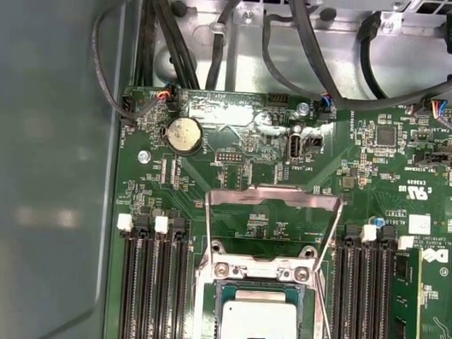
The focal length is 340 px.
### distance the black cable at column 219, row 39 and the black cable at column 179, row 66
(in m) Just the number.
0.033

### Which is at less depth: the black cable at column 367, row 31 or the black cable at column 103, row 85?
black cable at column 103, row 85

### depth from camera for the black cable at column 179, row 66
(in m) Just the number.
0.218

